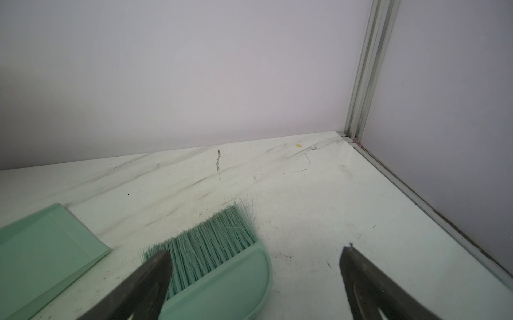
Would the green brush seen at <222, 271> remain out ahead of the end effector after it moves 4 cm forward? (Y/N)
Y
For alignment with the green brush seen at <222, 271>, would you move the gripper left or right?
left
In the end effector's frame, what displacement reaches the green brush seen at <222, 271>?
3.1 cm to the left / 10.1 cm down / 5.6 cm forward
